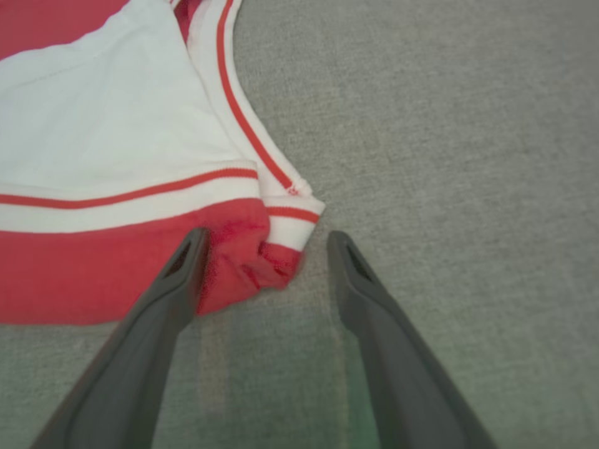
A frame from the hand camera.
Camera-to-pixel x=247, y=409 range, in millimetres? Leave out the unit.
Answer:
89
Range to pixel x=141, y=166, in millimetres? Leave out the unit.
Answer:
113
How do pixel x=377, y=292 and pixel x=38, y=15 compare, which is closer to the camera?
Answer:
pixel x=377, y=292
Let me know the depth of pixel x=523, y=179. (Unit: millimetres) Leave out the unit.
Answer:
115
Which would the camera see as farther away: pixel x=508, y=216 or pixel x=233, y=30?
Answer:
pixel x=233, y=30
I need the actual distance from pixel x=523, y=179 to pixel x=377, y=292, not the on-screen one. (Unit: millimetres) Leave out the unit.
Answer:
77
